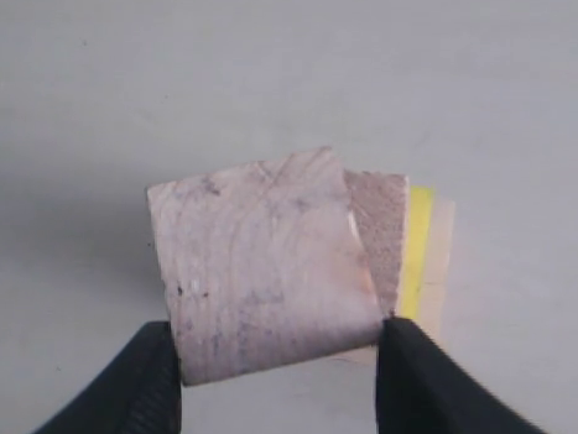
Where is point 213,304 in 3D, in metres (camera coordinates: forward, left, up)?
(0.116, 0.014, -0.017)

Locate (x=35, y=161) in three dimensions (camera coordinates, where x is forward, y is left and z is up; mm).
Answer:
(420, 176, 39)

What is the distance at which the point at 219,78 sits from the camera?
40.1 centimetres

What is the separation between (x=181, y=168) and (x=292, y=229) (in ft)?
0.95

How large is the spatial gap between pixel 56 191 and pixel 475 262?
0.901 ft

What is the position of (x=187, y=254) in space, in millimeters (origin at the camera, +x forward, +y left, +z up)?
(119, 20, -7)

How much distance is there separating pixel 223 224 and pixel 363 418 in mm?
50

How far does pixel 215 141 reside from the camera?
39.5cm

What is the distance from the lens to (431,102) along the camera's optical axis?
1.213 ft

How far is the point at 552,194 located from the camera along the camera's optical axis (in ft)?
1.14

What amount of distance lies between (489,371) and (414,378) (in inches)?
10.56

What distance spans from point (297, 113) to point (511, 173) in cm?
13.2

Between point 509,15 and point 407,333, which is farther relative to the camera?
point 509,15

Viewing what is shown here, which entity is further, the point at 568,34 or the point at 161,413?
the point at 568,34

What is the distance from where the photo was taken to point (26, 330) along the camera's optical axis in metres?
0.40

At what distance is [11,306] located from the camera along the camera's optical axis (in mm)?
405

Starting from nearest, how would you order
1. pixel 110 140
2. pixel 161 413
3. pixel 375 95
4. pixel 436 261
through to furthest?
pixel 161 413, pixel 436 261, pixel 375 95, pixel 110 140

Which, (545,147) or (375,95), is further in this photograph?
(375,95)

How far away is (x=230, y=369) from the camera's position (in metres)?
0.10

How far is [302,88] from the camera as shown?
388 mm

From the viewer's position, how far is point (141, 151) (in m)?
0.40

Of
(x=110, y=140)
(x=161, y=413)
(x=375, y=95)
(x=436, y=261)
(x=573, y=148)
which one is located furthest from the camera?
(x=110, y=140)

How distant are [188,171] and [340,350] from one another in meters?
0.31
